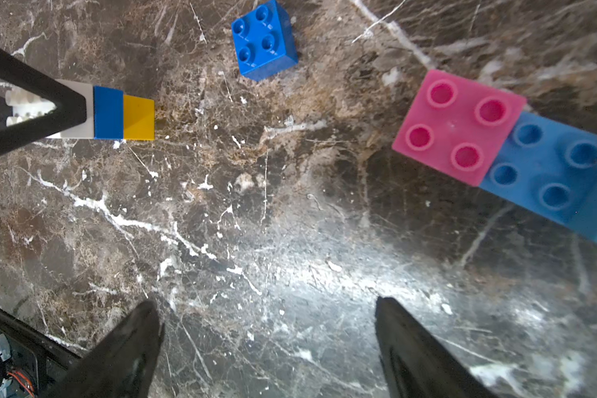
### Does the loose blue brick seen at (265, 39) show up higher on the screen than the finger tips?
yes

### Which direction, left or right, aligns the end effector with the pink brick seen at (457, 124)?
right

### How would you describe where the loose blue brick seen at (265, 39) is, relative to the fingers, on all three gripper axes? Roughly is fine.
left 0 cm, then up 8 cm, then forward 10 cm

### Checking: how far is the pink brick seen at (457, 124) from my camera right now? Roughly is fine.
10 cm

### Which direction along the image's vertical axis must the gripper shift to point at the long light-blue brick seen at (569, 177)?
up

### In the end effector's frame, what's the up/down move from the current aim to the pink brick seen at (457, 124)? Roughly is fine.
up 5 cm

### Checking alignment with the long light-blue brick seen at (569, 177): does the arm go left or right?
right

